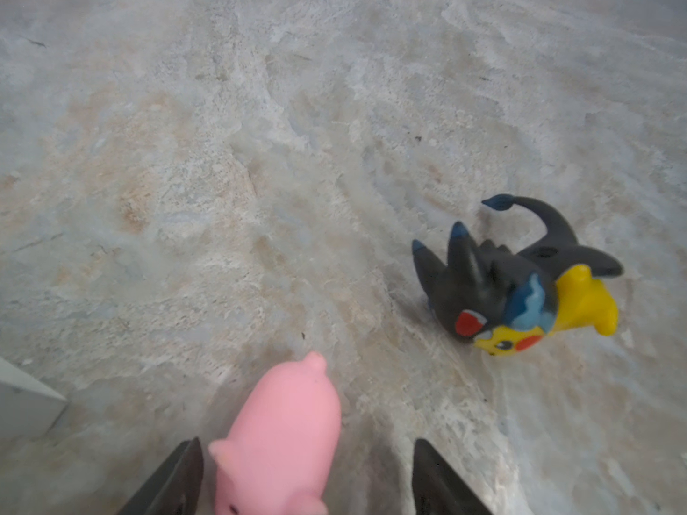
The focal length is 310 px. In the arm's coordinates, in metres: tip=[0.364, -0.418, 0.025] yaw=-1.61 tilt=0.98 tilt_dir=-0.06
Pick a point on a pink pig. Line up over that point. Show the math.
Pink pig: pixel (280, 450)
Where the gripper would land: (305, 451)
Offset right in the image ≈ -0.007 m
Offset up in the image ≈ 0.000 m
Image right, in the arm's axes = (cos(yaw), sin(yaw)) = (cos(-1.61), sin(-1.61)) = (-0.039, -0.999)
Image up, in the arm's axes = (-sin(yaw), cos(yaw)) = (0.999, -0.039)
Move = offset right × image right + offset up × image up = -0.007 × (-0.039, -0.999) + 0.000 × (0.999, -0.039) = (0.000, 0.007) m
Goal = tip + move = (0.364, -0.418) + (0.000, 0.007) = (0.364, -0.411) m
Distance to move = √(0.000² + 0.007²) = 0.007 m
Lined up to begin with (within 0.02 m)? 0.007 < 0.02, so yes
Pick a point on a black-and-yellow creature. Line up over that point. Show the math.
Black-and-yellow creature: pixel (518, 289)
Where the gripper would land: (305, 451)
Offset right in the image ≈ 0.062 m
Offset up in the image ≈ 0.038 m
Image right, in the arm's axes = (cos(yaw), sin(yaw)) = (cos(-1.61), sin(-1.61)) = (-0.039, -0.999)
Image up, in the arm's axes = (-sin(yaw), cos(yaw)) = (0.999, -0.039)
Move = offset right × image right + offset up × image up = 0.062 × (-0.039, -0.999) + 0.038 × (0.999, -0.039) = (0.036, -0.063) m
Goal = tip + move = (0.364, -0.418) + (0.036, -0.063) = (0.400, -0.481) m
Distance to move = √(0.036² + (-0.063)²) = 0.073 m
Lined up to begin with (within 0.02 m)? 0.073 ≥ 0.02, so no
